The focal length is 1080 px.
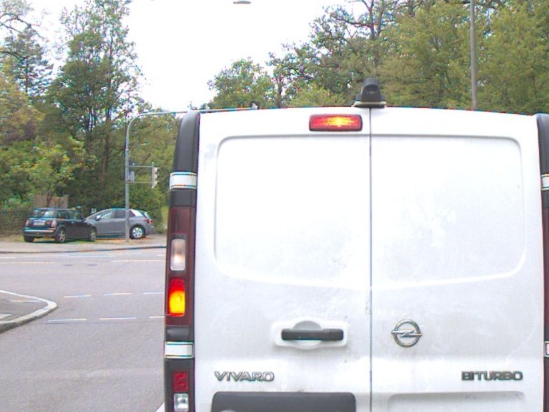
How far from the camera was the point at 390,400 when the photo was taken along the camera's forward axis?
4547 millimetres

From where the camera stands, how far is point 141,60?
6894 cm

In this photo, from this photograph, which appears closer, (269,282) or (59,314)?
(269,282)

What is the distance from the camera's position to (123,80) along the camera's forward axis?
68106mm

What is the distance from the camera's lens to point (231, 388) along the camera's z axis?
182 inches

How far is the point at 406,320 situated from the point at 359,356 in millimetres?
249

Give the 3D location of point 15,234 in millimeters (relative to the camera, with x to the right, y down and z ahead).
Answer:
(-11360, 1211, 48608)

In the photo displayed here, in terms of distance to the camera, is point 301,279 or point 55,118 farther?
point 55,118

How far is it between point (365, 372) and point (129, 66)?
217 feet

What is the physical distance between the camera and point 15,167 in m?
49.7

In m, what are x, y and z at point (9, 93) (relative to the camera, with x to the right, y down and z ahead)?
(-13.92, -5.65, 58.16)

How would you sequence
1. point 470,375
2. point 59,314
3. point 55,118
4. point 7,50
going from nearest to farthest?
1. point 470,375
2. point 59,314
3. point 7,50
4. point 55,118

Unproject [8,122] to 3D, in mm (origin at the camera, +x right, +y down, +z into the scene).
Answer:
(-13312, -3990, 55452)

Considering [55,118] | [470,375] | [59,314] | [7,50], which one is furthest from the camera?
[55,118]

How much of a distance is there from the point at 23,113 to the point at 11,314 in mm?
42482

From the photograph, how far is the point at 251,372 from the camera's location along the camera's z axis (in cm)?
459

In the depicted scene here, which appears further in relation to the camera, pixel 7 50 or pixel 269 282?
pixel 7 50

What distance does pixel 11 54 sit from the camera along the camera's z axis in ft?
222

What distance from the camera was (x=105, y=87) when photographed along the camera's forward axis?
225ft

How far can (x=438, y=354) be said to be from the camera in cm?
459

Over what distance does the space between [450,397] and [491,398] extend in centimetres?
18

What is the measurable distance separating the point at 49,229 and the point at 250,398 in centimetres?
4187

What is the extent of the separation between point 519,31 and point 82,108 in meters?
32.3
